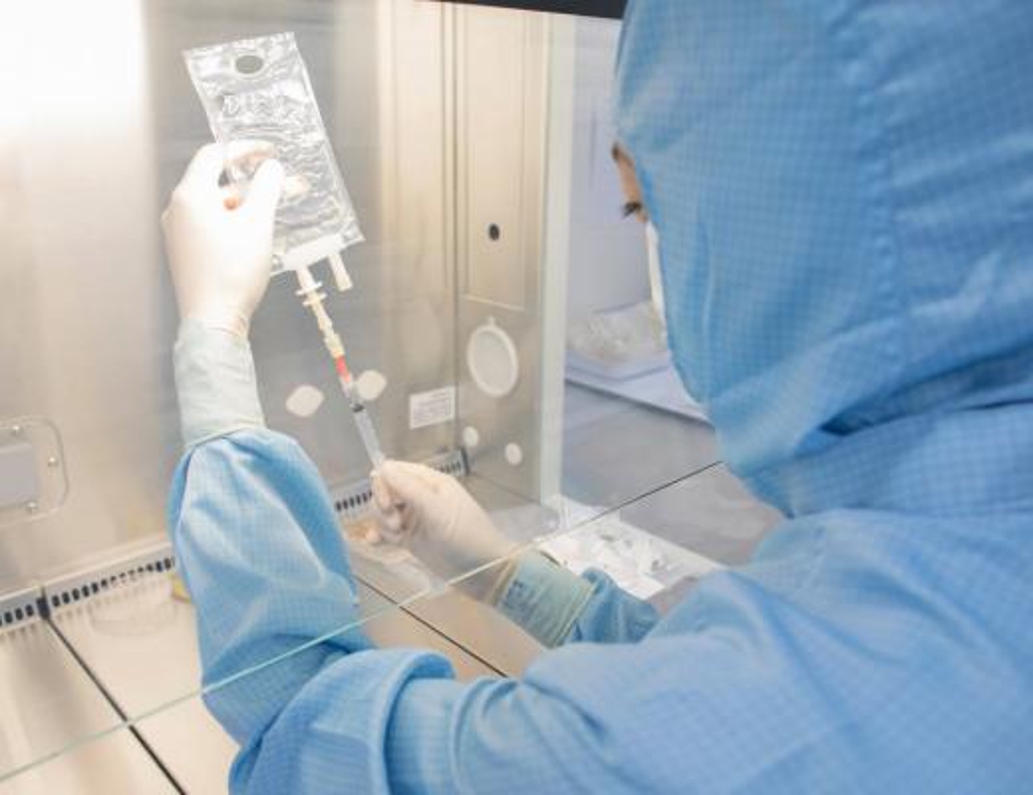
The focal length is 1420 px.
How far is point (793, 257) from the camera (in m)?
0.756
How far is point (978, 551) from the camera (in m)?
0.731
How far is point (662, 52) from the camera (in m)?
0.797
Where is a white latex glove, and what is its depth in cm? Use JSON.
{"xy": [223, 237], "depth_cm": 103.6}
